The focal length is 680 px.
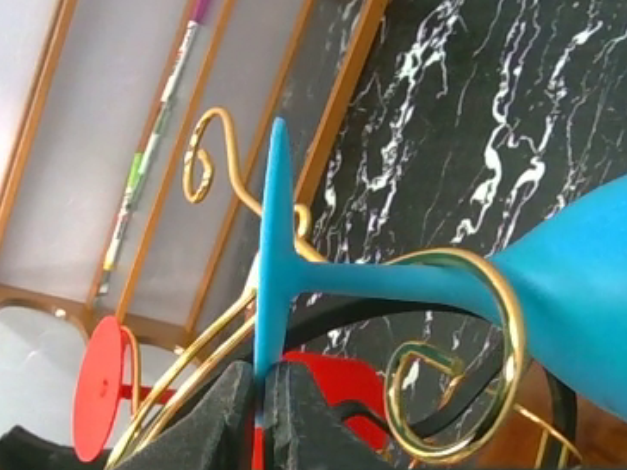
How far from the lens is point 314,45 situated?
2.730ft

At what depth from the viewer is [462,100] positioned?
584 millimetres

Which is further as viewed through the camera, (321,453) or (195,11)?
(195,11)

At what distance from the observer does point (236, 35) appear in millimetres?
844

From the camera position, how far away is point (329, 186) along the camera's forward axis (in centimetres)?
72.6

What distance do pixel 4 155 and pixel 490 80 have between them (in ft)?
1.743

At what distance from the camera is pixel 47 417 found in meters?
0.845

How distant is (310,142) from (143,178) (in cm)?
19.5

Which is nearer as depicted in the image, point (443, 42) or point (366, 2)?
point (443, 42)

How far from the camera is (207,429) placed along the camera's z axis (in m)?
0.096

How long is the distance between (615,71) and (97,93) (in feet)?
1.839

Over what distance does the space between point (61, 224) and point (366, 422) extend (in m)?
0.536

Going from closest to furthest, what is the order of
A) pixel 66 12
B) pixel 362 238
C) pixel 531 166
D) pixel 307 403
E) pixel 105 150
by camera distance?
pixel 307 403, pixel 531 166, pixel 362 238, pixel 66 12, pixel 105 150

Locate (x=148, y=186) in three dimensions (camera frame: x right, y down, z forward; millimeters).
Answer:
(-189, -54, 782)

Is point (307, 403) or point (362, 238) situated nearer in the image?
point (307, 403)

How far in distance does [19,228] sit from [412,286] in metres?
0.707

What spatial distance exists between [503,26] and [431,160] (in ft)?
0.396

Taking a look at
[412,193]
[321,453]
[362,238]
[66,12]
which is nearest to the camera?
[321,453]

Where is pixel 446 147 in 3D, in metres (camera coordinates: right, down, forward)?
(0.113, -0.073, 0.585)

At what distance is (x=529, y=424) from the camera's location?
16.56 inches

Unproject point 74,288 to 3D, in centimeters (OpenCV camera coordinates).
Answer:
(-29.4, 6.6, 82.6)

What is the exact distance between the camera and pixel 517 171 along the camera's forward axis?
512mm

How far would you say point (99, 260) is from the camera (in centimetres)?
83.2
